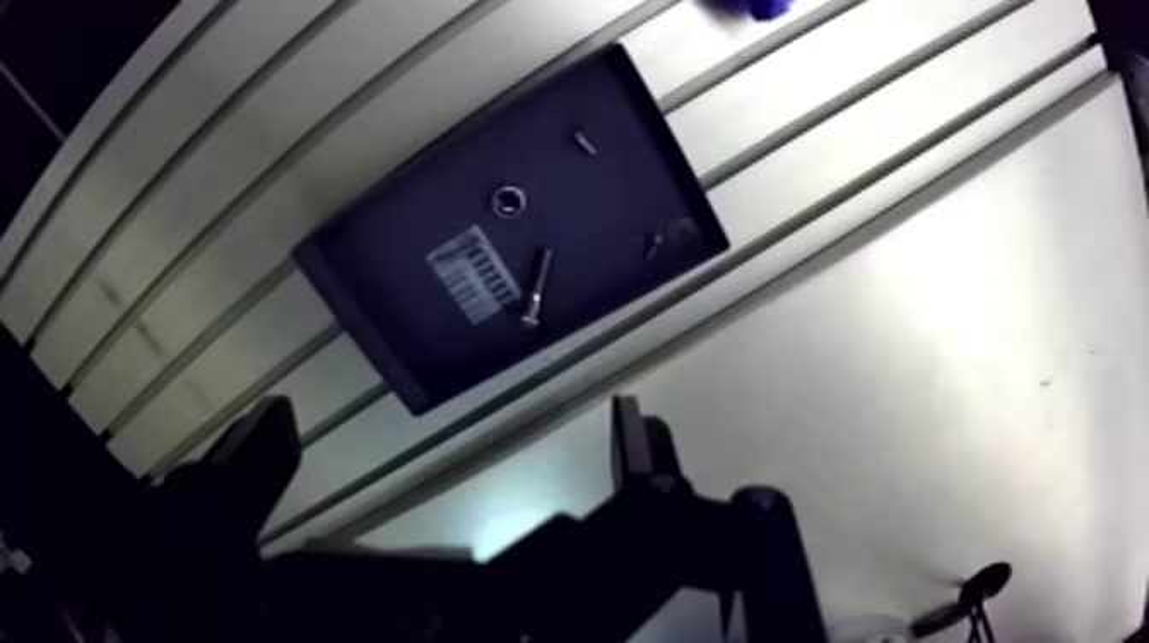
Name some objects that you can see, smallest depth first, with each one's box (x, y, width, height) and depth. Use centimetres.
- metal ring: [491, 185, 37, 34]; 35.2 cm
- black plastic tray: [296, 46, 432, 368]; 35.7 cm

